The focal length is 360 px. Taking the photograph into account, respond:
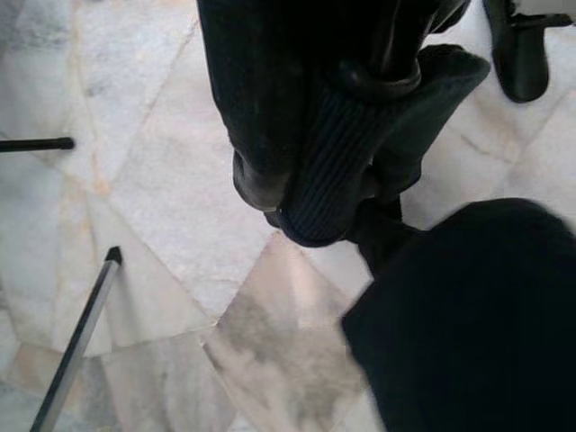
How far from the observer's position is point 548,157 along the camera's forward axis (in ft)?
1.704

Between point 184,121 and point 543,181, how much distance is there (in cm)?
56.9

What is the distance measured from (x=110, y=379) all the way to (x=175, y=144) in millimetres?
472

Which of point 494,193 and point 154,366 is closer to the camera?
point 494,193

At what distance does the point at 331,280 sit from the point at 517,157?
0.337 metres

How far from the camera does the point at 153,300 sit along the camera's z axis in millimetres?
651

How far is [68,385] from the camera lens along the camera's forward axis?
56.0 centimetres

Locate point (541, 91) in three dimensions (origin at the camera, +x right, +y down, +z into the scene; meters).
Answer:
(0.362, -0.188, 0.506)

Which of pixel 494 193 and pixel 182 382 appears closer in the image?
pixel 494 193

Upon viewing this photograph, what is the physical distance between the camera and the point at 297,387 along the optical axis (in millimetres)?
640

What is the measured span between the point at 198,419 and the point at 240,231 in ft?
1.231

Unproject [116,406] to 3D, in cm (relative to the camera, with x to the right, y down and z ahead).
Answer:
(-33.7, 36.1, 69.8)

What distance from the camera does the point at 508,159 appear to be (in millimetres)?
528

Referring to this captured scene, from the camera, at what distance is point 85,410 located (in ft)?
2.344

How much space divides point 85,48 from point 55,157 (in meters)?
0.203

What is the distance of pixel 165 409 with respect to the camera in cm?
68.0

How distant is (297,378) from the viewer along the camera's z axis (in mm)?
637

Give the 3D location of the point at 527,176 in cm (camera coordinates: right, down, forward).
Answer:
(35.7, -6.9, 52.6)

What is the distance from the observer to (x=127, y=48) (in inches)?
23.79

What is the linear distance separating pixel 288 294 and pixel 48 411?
14.93 inches

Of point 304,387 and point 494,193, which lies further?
point 304,387
